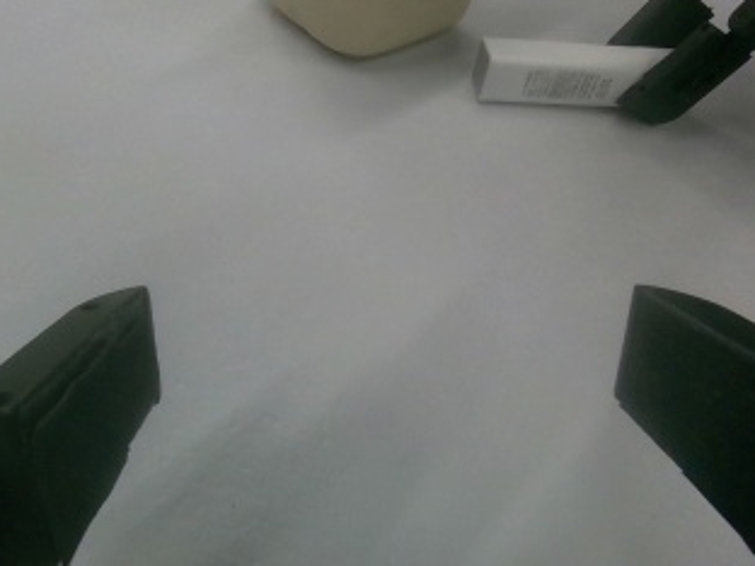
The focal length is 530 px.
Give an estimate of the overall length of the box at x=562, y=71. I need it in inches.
My estimate is 2.6 in.
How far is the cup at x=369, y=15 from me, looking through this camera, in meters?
It's 0.203 m away.
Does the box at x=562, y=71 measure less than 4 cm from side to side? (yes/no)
yes
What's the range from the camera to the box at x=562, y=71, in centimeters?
20.7 cm from the camera.
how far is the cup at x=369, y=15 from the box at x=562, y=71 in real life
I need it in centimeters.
That's roughly 8.0 cm.
